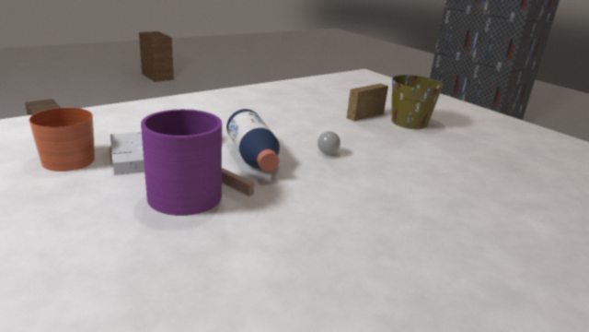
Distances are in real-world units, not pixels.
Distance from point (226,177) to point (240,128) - 3.9 inches
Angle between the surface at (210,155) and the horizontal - 90°
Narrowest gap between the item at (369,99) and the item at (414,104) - 0.7 inches
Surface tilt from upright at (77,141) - 4°
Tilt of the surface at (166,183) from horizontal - 90°
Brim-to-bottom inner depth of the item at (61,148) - 2.5 inches
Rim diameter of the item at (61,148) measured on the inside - 3.2 inches
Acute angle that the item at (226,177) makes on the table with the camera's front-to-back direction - 53°
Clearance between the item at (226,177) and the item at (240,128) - 1.2 inches
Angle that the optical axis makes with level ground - 26°
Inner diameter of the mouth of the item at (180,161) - 3.5 inches
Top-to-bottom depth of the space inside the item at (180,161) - 4.1 inches
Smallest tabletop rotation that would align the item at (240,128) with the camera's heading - 22°
